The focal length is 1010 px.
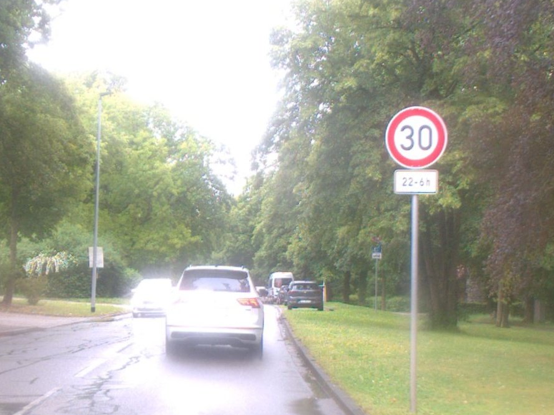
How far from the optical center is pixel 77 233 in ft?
189

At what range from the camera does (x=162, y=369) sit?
51.1 ft

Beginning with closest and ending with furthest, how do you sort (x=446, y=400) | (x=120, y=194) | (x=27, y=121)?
(x=446, y=400)
(x=27, y=121)
(x=120, y=194)

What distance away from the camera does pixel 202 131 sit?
238 ft

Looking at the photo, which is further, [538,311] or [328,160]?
[538,311]

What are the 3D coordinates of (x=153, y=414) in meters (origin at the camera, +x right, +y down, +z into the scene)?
(-1.30, 2.08, 10.54)

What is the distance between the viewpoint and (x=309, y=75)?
3126cm

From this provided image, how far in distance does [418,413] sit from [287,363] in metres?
7.59

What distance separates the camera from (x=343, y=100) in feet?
121

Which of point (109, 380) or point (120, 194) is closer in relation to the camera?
point (109, 380)

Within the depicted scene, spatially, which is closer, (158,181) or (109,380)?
(109,380)

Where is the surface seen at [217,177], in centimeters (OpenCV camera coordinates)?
(-411, -198, 6981)

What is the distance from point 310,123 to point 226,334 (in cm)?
1553

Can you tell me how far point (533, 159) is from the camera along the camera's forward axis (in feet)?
60.0

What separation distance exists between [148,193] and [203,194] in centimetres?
734

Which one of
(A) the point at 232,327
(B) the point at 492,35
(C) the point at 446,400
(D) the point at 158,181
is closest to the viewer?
(C) the point at 446,400

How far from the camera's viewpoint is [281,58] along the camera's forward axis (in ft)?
103

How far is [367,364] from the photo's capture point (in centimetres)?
1499

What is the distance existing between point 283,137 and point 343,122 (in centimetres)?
243

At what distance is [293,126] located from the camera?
1271 inches

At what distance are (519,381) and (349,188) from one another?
1895 cm

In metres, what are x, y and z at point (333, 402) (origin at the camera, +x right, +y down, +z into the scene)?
(0.65, 2.15, 11.69)

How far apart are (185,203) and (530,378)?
191 ft
